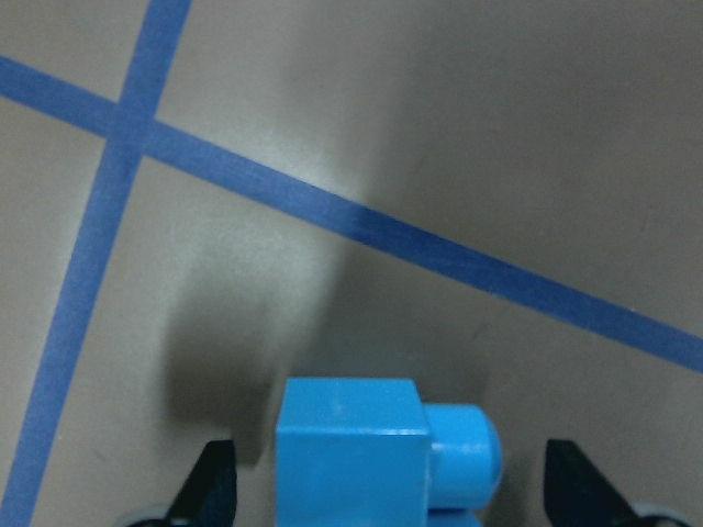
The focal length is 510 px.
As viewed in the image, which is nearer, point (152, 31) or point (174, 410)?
point (152, 31)

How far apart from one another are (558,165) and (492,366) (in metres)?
0.06

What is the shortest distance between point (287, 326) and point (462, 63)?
8.5cm

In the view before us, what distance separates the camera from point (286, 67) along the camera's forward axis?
0.430 feet

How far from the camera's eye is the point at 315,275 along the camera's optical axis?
5.58 inches

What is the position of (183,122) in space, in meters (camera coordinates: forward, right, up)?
(0.133, -0.044, 0.037)

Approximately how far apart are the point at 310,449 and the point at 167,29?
0.358 feet

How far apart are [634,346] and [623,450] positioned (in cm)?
3.4

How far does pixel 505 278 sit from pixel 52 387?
133mm

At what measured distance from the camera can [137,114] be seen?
0.13 meters

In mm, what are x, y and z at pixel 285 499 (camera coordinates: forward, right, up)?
(118, -16, -54)

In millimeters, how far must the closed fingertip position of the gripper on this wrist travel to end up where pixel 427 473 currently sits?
42

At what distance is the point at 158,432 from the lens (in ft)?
0.49

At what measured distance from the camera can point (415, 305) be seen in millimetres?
144

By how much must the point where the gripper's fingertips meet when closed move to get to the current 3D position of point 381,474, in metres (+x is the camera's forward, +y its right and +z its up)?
(-0.042, -0.006, 0.009)

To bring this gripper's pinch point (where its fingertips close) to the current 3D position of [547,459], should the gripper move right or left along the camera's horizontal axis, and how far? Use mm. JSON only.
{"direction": "right", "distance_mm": 42}

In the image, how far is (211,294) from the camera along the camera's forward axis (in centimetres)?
14.2

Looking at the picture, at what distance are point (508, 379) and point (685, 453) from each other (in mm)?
63

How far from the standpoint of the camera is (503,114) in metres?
0.14

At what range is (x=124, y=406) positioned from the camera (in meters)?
0.15

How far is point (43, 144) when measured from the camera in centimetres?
13.3

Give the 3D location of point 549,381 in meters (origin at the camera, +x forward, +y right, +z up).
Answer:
(0.151, 0.058, -0.034)
